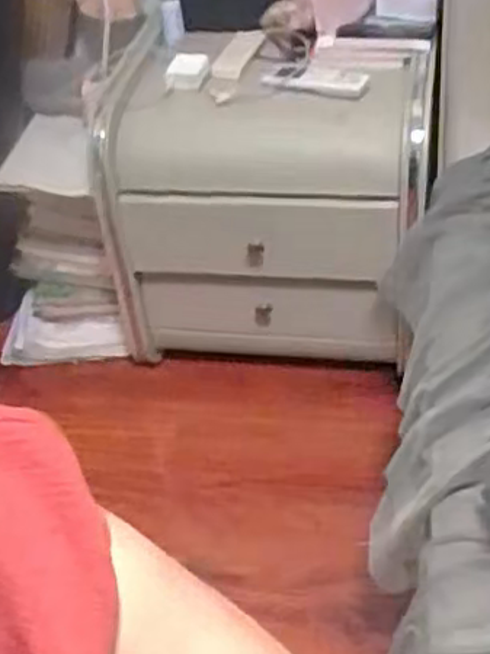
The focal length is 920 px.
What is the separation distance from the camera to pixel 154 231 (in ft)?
4.43

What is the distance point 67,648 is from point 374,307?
1.07m

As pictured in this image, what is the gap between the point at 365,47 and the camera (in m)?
1.32

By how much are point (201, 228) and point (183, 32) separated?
0.41 m

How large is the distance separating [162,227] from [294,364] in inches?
13.09

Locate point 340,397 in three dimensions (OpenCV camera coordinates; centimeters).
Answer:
(15.5, 11.4, 148.6)

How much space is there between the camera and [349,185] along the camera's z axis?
1248mm

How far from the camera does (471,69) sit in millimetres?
1135

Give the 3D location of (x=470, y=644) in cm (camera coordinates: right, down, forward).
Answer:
(18.5, 26.1, 75.6)

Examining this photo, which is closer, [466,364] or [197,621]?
[197,621]

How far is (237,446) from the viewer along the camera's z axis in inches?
56.81

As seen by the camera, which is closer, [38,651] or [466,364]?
[38,651]

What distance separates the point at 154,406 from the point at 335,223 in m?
0.46

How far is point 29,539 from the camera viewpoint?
1.090ft

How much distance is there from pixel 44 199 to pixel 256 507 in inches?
25.58

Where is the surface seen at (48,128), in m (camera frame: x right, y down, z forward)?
(-0.332, -0.336, 1.566)

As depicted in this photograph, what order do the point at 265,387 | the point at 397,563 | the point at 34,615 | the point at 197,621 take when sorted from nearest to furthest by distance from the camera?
the point at 34,615 < the point at 197,621 < the point at 397,563 < the point at 265,387

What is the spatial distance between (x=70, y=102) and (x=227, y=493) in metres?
0.69

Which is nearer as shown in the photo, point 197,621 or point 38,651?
point 38,651

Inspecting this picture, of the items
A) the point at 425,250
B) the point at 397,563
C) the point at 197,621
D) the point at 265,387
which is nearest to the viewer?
the point at 197,621

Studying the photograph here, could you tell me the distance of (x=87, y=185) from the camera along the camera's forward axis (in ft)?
4.53

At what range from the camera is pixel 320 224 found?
50.98 inches

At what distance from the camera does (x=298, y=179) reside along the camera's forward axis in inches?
49.92
